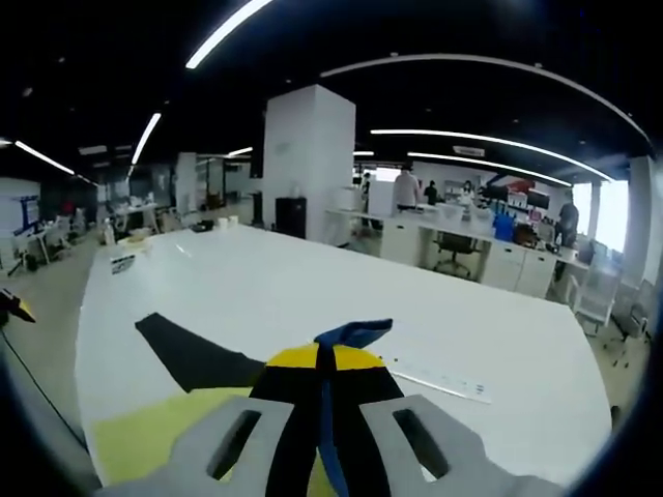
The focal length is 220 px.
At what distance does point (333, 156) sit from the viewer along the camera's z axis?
2.946 metres

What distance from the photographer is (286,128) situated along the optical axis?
9.103ft

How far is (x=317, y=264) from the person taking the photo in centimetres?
91.3

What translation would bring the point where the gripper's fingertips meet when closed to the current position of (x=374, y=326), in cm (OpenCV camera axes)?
(1.9, -0.5, 0.7)

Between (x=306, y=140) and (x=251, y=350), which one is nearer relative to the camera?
(x=251, y=350)

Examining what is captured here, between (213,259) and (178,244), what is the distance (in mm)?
418

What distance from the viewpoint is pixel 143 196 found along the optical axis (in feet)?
13.485

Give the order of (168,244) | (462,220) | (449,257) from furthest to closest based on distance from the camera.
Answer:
(449,257)
(462,220)
(168,244)

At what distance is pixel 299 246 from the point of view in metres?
1.145

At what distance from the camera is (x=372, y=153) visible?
6.127 metres

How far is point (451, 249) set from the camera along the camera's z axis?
2712 mm

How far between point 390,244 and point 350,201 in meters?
0.699

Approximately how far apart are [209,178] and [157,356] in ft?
21.601

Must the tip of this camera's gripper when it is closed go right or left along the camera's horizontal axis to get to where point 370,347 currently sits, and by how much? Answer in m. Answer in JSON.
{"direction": "right", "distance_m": 0.083}

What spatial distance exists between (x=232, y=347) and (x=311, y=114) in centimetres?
287.7

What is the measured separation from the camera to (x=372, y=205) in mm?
2398

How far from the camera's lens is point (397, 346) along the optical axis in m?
0.442

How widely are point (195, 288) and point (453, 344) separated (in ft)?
2.567

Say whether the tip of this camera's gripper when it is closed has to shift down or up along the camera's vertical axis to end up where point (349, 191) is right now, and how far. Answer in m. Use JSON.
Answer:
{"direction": "up", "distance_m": 0.744}

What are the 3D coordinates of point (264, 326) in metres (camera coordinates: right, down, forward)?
(-0.152, 0.189, 0.495)

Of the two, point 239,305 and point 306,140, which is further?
point 306,140

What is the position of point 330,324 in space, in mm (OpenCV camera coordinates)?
(9, 187, 522)

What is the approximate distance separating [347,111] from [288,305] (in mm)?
3363

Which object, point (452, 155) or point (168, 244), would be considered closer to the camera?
point (168, 244)

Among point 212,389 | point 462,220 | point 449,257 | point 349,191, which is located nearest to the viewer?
point 212,389

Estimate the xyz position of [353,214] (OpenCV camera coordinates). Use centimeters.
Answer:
(30.3, -39.5, 249.6)

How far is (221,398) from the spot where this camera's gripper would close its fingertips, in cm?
31.0
